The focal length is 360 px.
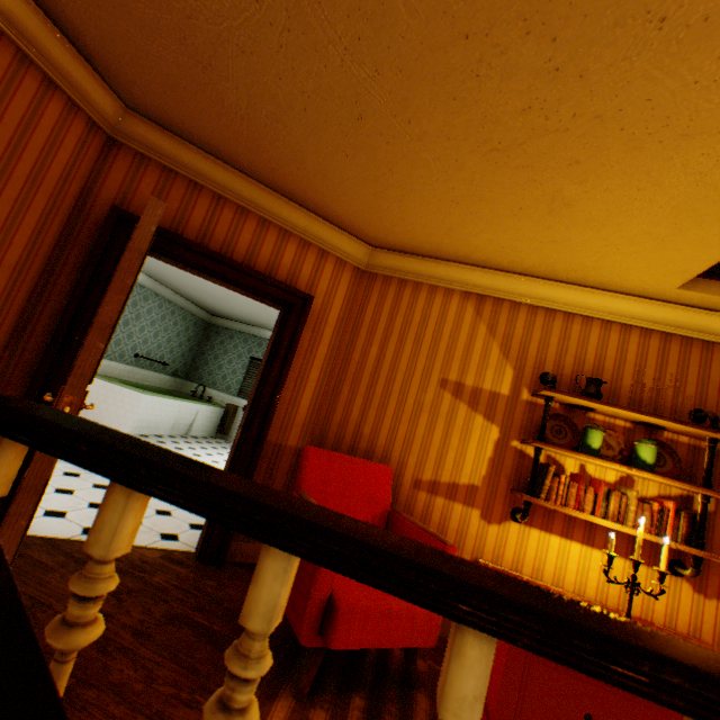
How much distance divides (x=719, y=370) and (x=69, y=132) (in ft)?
17.6

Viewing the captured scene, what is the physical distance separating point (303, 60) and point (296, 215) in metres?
1.48

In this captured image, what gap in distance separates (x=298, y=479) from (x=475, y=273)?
2.46m

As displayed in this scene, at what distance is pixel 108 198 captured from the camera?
109 inches

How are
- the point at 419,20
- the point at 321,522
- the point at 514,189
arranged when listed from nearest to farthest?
1. the point at 321,522
2. the point at 419,20
3. the point at 514,189

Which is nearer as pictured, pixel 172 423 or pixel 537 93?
pixel 537 93

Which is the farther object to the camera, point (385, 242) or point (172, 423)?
point (172, 423)

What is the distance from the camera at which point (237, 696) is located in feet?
1.92

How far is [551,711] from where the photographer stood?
6.09ft

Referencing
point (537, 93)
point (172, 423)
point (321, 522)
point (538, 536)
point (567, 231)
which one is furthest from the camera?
point (172, 423)

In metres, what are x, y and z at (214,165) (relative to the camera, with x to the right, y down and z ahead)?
(-1.23, -1.63, 3.03)

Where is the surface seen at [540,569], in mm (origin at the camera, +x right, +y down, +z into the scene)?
(1469, 1707, 2930)

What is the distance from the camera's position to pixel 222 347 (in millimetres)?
10305

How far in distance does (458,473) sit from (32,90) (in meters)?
4.09

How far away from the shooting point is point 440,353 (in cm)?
346

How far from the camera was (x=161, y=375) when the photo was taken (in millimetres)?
9297

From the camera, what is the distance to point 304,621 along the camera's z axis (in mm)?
1868

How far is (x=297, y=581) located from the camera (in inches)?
80.2

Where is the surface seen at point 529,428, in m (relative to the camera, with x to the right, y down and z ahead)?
(1.50, 0.60, 3.18)

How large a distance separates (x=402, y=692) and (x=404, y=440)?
1.73 metres

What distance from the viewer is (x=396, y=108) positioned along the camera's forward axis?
6.77 feet

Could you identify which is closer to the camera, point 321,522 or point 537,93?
point 321,522

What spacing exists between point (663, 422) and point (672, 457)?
42 cm
